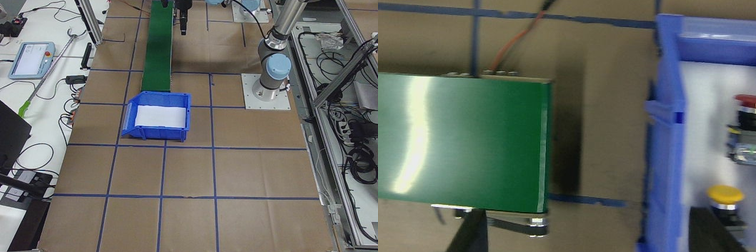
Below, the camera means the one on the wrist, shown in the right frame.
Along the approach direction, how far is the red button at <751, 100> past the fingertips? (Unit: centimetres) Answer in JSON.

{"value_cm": 22.6}

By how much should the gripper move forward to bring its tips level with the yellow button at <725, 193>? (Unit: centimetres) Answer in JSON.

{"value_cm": 21.9}

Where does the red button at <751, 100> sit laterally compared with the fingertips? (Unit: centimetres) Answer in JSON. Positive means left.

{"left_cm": -20.7}

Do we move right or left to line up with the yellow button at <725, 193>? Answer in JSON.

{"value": "right"}

